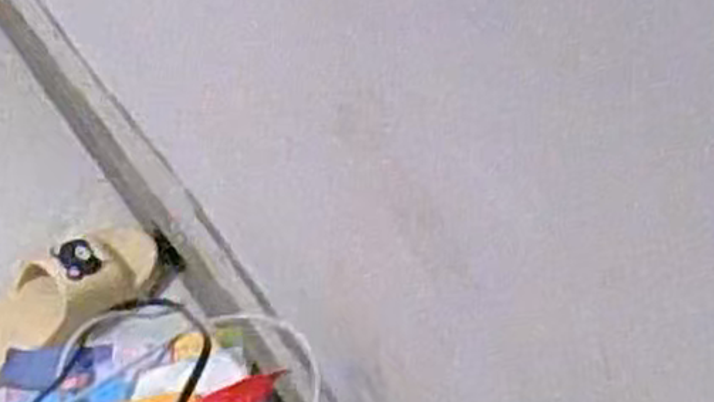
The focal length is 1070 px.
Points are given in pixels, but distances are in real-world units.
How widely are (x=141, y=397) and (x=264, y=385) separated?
9.1 centimetres

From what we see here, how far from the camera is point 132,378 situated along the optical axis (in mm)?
792

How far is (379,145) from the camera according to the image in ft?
3.186

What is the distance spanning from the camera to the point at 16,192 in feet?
4.485

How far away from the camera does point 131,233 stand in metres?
1.366

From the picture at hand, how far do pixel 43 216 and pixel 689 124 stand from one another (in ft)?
2.970

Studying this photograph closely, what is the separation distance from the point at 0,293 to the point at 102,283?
13.9cm

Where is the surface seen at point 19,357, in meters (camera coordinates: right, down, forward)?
(-0.261, 0.121, 0.818)

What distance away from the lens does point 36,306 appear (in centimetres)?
132.3

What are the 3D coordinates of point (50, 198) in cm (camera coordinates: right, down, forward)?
(-39.9, -0.4, 137.6)

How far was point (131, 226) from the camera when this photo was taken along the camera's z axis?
4.487 feet

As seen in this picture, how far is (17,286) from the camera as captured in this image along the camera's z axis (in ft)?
4.411

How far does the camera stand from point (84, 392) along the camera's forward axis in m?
0.780

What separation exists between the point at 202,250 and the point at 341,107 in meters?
0.491

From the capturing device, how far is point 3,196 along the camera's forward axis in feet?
4.487

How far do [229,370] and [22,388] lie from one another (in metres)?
0.158

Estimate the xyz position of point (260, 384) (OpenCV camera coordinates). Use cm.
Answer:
(-7.3, 13.6, 80.1)
